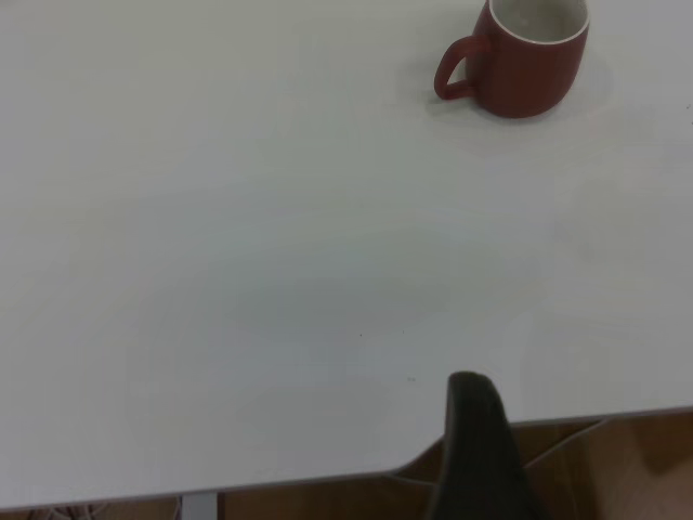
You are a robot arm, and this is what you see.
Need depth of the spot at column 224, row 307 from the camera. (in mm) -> 509 millimetres.
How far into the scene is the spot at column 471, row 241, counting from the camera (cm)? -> 53.5 centimetres.
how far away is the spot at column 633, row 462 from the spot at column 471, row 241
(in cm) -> 115.9 centimetres.
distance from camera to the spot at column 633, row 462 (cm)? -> 147.0 centimetres.
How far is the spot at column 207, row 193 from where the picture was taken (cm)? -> 55.2 centimetres.
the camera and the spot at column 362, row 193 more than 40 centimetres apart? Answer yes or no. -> Yes.
